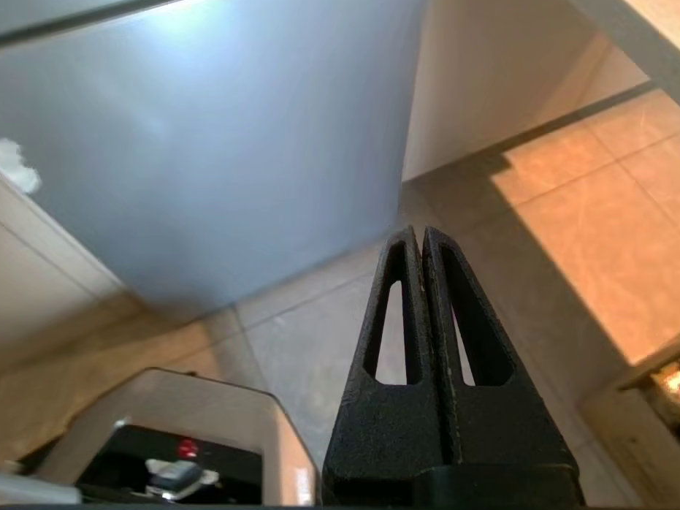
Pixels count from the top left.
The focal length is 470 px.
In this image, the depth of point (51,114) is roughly 58.8 centimeters.
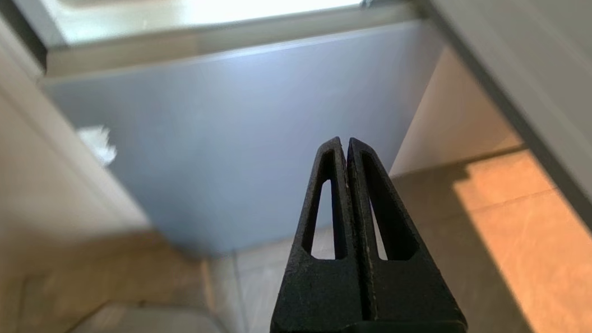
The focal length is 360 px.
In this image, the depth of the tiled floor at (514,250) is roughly 114.0 centimeters.
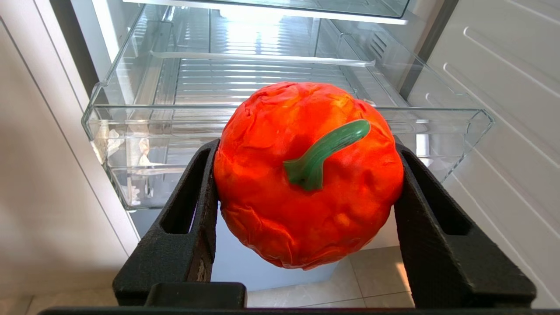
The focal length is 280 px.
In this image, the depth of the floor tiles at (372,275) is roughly 118.3 centimeters.
